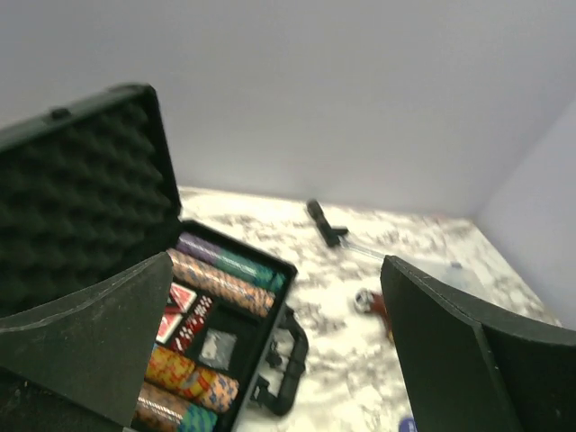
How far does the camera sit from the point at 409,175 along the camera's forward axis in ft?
2.84

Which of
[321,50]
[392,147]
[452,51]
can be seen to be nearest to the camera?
[321,50]

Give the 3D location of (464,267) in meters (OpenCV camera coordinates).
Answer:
(0.385, 0.105, 0.773)

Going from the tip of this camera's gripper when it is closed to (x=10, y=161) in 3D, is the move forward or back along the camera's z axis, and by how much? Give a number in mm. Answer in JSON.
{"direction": "forward", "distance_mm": 174}

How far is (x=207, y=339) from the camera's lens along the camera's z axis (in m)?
0.48

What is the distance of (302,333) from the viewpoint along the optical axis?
0.53 metres

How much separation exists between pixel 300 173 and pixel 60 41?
47.9 centimetres

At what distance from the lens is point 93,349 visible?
9.2 centimetres

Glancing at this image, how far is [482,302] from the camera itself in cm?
9.2

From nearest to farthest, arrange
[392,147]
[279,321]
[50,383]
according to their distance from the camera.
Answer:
1. [50,383]
2. [279,321]
3. [392,147]

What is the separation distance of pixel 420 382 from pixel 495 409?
0.128ft

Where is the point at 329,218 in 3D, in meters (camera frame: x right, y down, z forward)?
(0.091, -0.005, 0.820)

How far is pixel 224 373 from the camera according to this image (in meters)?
0.45

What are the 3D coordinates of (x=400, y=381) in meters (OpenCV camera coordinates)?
(0.171, 0.251, 0.546)

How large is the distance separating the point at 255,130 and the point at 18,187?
42.7 cm

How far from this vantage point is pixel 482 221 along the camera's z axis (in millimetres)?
1032

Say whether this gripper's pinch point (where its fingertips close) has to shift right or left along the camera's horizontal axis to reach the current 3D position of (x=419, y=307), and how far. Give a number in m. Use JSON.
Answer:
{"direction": "right", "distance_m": 0.046}

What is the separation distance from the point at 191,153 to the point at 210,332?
36.5cm

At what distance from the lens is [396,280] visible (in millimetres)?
130

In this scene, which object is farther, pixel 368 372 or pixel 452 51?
pixel 452 51

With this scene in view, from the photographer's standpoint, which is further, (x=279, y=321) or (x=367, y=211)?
(x=367, y=211)

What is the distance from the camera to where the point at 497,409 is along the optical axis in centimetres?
6.9

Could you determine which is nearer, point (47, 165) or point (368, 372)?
point (47, 165)

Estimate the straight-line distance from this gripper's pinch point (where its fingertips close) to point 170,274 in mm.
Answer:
46

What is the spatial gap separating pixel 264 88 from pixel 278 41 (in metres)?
0.08

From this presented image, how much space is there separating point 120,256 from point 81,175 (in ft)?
0.42

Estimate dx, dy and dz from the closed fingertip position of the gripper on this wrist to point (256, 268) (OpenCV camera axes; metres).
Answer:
(-0.047, 0.059, 0.418)
